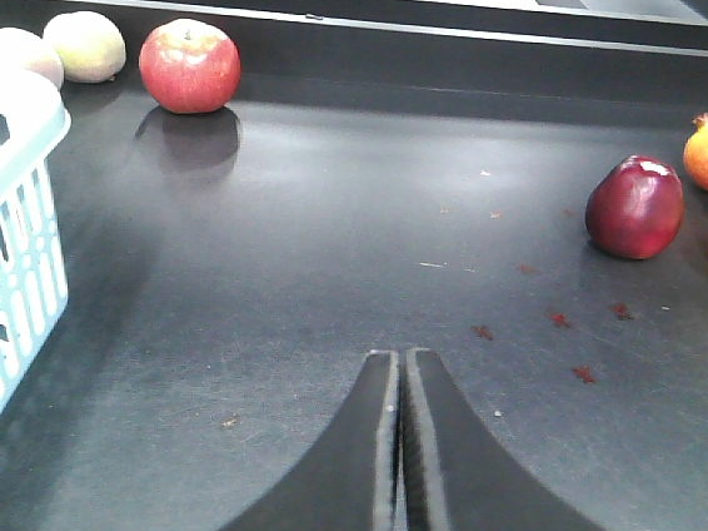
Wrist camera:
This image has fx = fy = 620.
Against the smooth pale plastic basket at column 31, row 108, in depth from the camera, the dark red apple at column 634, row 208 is farther.
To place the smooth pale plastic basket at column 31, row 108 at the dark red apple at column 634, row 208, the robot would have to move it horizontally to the right in the image.
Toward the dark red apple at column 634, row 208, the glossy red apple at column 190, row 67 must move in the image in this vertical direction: down.
